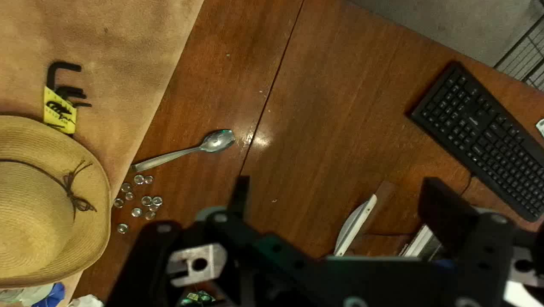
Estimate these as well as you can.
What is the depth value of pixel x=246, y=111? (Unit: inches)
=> 23.5 inches
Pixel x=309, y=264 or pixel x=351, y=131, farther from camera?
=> pixel x=351, y=131
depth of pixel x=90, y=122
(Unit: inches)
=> 22.2 inches
